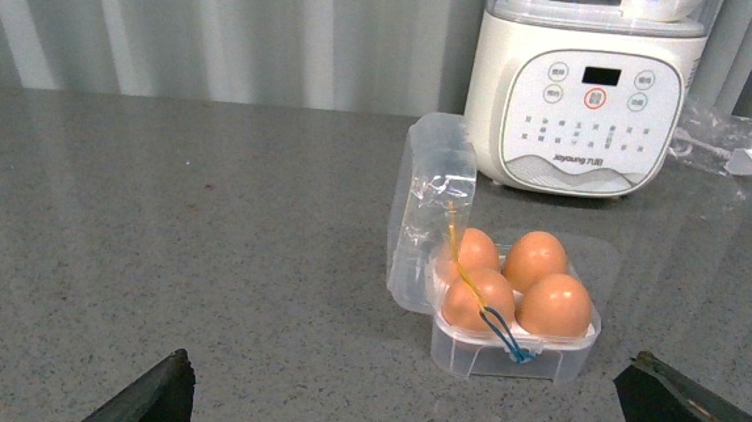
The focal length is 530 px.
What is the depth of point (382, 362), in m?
0.324
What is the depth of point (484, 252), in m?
0.338
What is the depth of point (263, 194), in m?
0.517
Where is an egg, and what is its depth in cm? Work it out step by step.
Pixel: (557, 308)
Endpoints: (521, 302), (591, 307)
Size in pixels = sqrt((591 - 521)^2 + (307 - 302)^2) = 70 px
Real size: about 4.0 cm
Depth = focal length * real size / size in pixels = 530 * 4.0 / 70 = 30.3 cm
